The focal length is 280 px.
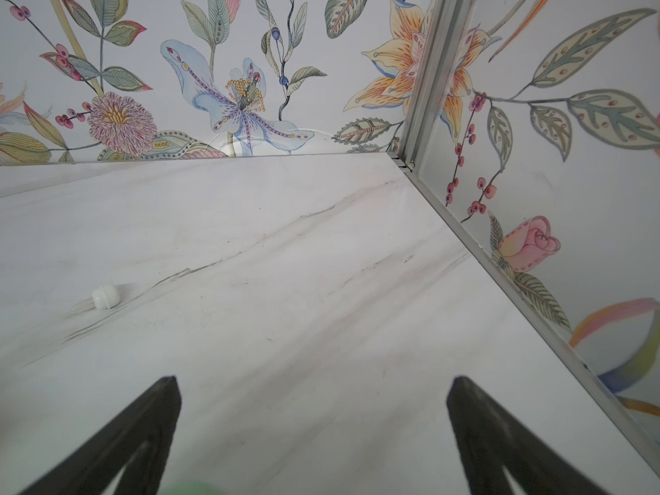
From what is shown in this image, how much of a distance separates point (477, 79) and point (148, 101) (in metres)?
0.459

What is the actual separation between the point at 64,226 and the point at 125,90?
0.212 meters

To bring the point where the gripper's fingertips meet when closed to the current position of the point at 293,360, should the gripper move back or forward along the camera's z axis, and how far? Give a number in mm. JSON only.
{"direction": "forward", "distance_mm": 104}

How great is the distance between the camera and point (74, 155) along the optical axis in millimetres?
390

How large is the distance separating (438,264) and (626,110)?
7.29 inches

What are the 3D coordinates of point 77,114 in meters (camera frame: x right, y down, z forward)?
(-0.361, -0.177, 0.365)

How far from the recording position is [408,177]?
41.6 centimetres

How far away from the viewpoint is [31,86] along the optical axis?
33.3 centimetres

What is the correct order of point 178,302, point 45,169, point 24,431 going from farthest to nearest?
point 45,169 > point 178,302 > point 24,431

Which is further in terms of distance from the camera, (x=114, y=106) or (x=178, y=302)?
(x=114, y=106)

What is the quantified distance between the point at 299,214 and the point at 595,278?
288 millimetres

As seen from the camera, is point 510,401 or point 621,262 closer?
point 510,401

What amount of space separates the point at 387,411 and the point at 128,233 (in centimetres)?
28.3

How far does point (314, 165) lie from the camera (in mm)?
417

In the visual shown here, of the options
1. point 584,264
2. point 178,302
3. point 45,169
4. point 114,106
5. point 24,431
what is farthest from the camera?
point 114,106

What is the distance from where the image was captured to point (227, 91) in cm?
40.2

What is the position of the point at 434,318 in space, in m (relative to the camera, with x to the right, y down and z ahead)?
(0.086, 0.055, 0.239)

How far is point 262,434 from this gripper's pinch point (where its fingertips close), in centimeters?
9.6

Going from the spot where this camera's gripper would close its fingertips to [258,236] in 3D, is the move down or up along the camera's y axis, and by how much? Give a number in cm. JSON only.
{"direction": "up", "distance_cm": 5.9}

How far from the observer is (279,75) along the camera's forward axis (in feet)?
1.330

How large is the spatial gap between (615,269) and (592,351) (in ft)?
0.245

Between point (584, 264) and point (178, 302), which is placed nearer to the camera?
point (178, 302)

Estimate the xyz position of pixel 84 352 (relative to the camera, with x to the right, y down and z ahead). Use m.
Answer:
(-0.173, 0.069, 0.185)

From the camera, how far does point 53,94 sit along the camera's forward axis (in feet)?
1.131

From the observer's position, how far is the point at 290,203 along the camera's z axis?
339 millimetres

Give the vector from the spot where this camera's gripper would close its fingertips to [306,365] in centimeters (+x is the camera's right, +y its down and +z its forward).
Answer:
(-1.2, 3.0, 10.1)

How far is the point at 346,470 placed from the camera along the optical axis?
0.160m
